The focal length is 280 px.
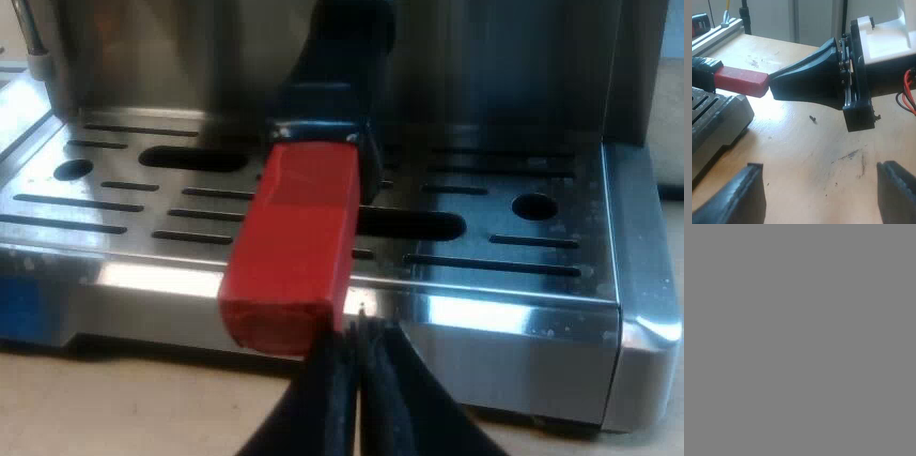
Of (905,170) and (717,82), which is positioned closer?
(905,170)

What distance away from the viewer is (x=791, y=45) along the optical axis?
67.5 centimetres

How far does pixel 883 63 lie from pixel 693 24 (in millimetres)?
602

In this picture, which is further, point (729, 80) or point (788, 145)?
point (788, 145)

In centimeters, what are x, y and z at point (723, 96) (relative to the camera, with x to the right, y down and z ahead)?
(-11.2, -2.1, 40.4)

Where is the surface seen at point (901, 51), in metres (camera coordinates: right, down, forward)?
(0.075, -0.047, 0.220)

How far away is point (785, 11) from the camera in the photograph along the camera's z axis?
4.367 feet

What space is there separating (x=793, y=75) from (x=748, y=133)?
20.3 cm

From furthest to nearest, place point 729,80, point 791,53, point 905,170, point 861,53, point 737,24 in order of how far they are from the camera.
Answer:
point 737,24 > point 791,53 > point 729,80 > point 861,53 > point 905,170

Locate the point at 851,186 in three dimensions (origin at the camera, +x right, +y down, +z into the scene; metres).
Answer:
(0.059, 0.093, 0.349)

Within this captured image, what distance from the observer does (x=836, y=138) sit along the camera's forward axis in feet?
1.377

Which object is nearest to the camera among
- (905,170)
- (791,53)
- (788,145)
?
(905,170)

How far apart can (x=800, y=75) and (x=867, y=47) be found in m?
0.061

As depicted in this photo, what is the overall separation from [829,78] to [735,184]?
0.158 m

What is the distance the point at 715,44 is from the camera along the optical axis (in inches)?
25.84

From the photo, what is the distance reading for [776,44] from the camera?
0.680 metres

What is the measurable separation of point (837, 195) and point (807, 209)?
41 mm

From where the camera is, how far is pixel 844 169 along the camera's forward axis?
37.2cm

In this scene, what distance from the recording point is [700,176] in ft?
1.188

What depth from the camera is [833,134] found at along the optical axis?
0.427 meters

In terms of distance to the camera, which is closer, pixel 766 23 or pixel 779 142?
pixel 779 142

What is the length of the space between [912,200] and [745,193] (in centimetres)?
5.3

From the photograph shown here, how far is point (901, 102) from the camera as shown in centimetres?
49.1
